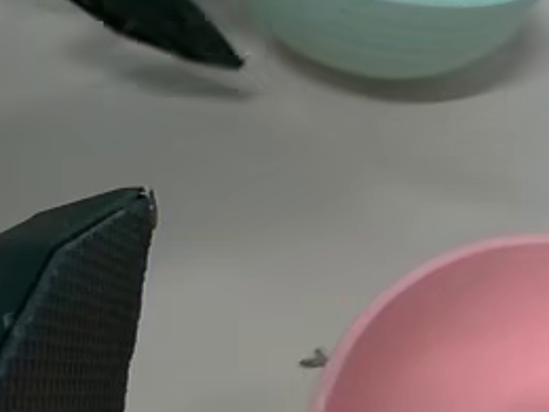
Q: From the camera, how far is point <404, 49>?
A: 13.1 centimetres
B: 28.0 centimetres
A: B
Q: Compute the depth of point <91, 100> in camera coordinates.
A: 19.8 centimetres
B: 28.6 centimetres
A: B
Q: How far back from the lens is point <224, 106>?
A: 16.1 centimetres
B: 8.9 centimetres
C: 29.2 centimetres
A: C
Q: I want to know how far point <91, 100> is from point <404, 49>.
A: 10.7 centimetres
B: 5.8 centimetres
A: A
Q: What distance separates point <91, 210> from the camera?
A: 4.4 centimetres
B: 9.3 centimetres
C: 19.7 centimetres
D: 41.7 centimetres
A: B
Q: Determine whether point <134, 66> is positioned at a distance of less than 20 centimetres from the camera.
A: Yes
B: No
A: B
Q: Which is further into the scene, point <150, 203> or point <436, 195>?
A: point <150, 203>
B: point <436, 195>
A: B
